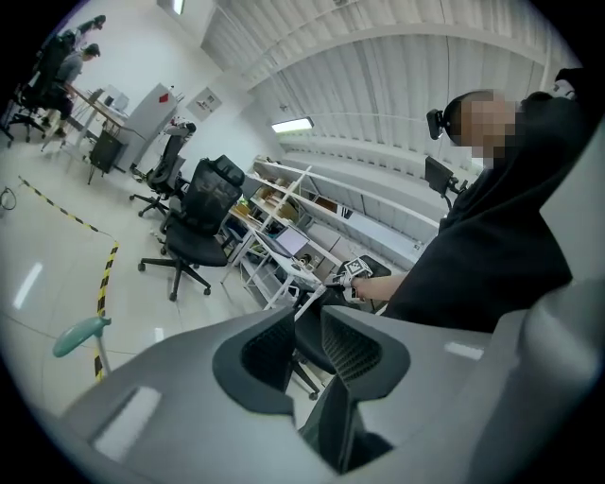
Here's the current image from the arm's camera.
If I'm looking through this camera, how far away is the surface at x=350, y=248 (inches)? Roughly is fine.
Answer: 128in
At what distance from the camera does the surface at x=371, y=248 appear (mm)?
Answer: 1840mm
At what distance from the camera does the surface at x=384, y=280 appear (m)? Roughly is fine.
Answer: 0.45m
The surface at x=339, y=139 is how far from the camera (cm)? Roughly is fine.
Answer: 238cm
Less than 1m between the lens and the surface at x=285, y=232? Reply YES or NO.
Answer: NO
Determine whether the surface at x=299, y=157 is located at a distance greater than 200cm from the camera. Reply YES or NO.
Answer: YES
